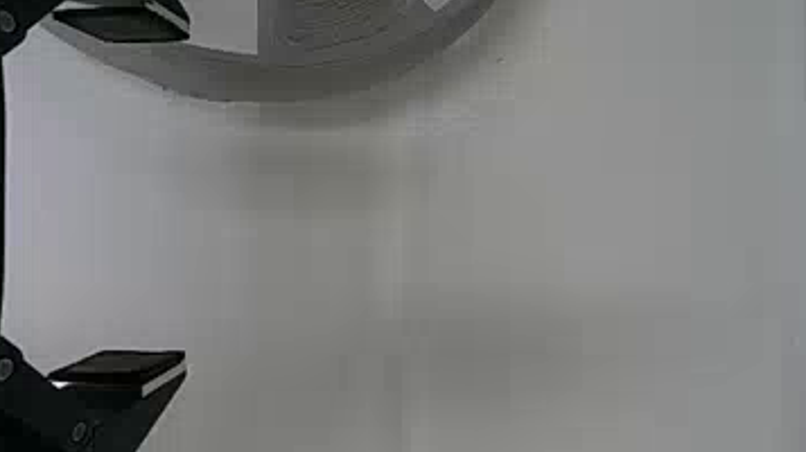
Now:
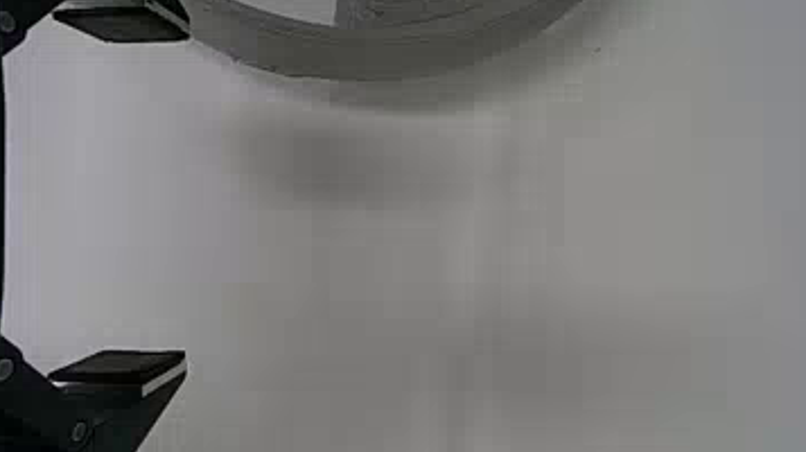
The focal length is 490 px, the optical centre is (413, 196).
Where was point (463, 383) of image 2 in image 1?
[397, 372]
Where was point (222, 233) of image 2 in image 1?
[157, 254]
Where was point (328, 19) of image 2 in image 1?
[251, 48]
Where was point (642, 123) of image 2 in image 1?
[540, 126]
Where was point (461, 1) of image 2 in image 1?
[371, 25]
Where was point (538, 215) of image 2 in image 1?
[454, 215]
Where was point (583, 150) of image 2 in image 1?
[491, 153]
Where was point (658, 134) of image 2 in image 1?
[555, 135]
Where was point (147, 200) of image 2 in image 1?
[79, 227]
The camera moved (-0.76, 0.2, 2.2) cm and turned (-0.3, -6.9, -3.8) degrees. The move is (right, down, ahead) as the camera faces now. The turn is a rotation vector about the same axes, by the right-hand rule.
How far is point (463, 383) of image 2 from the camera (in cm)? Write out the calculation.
Match in image 1: (397, 372)
Lens distortion: small
Corrected for the turn = (397, 372) rotated by (0.3, 6.9, 3.8) degrees = (444, 370)
Parallax in x = 444 - 463 = -19 px
Pixels from centre = 444 - 413 = 31 px
Depth = (focal length * move right - pixels from centre * move ahead) / parallax = (490 * (-0.76) - 31 * 2.2) / (-19) = (-372.4 - 68.2) / (-19) = -440.6 / (-19) = 23.2 cm
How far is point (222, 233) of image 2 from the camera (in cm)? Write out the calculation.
Match in image 1: (157, 254)
Lens distortion: small
Corrected for the turn = (157, 254) rotated by (0.3, 6.9, 3.8) degrees = (225, 234)
Parallax in x = 225 - 222 = 3 px, too small to triangulate
Estimated depth ≈ 21.7 cm
